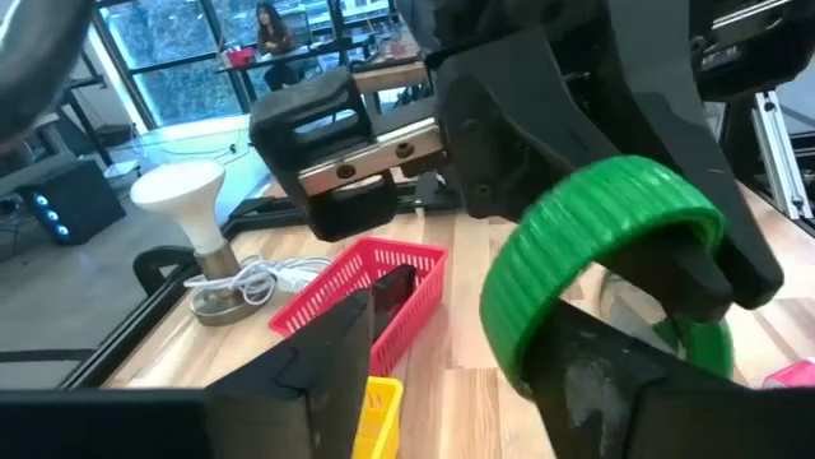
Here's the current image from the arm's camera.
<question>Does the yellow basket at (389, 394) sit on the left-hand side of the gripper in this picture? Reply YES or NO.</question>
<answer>YES</answer>
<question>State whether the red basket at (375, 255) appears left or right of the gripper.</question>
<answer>left</answer>
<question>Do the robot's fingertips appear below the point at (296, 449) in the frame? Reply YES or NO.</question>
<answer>NO</answer>
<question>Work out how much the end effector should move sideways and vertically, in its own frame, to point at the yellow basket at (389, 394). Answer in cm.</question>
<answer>2.5 left, then 14.7 down</answer>
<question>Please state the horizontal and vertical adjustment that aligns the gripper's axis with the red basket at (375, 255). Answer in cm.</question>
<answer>5.1 left, then 12.5 down</answer>
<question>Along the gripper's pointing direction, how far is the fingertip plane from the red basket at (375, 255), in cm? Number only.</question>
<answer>32.9</answer>
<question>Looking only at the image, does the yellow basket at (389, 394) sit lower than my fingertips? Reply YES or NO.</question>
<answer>YES</answer>
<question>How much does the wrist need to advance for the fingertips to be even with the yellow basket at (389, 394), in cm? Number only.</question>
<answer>13.4</answer>
